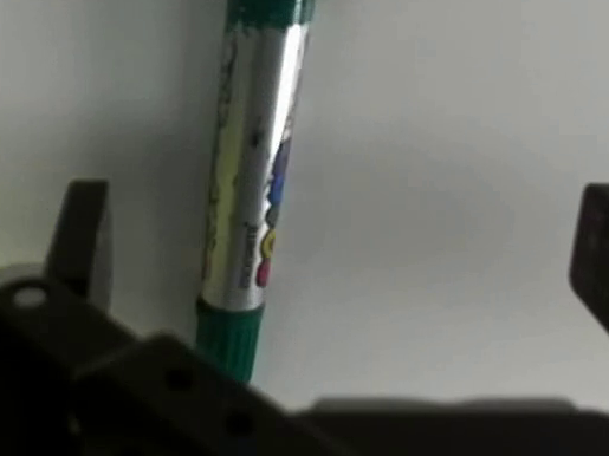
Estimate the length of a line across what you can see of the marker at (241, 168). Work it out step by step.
Real span ≈ 1.8 cm
Edge pixels: (210, 164), (285, 175)
Span in pixels = √((285 - 210)² + (175 - 164)²) = 76 px
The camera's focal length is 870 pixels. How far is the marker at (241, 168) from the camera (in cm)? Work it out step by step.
Distance = focal length · real span / span in pixels = 870 · 1.8 / 76 = 20.6 cm
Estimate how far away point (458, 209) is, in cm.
23.2
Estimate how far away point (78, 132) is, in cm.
21.8
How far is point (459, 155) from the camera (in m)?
0.226
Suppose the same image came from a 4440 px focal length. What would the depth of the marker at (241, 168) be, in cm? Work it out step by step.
Distance = focal length · real span / span in pixels = 4440 · 1.8 / 76 = 105.2 cm
